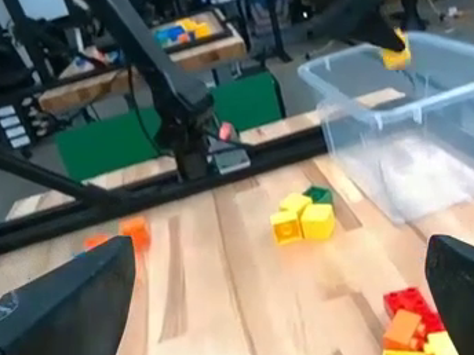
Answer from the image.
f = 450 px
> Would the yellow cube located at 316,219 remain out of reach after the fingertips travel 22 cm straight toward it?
Yes.
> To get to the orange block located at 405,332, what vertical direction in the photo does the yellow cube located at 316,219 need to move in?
Down.
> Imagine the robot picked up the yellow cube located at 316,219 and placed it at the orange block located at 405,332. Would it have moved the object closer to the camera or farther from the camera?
Closer.
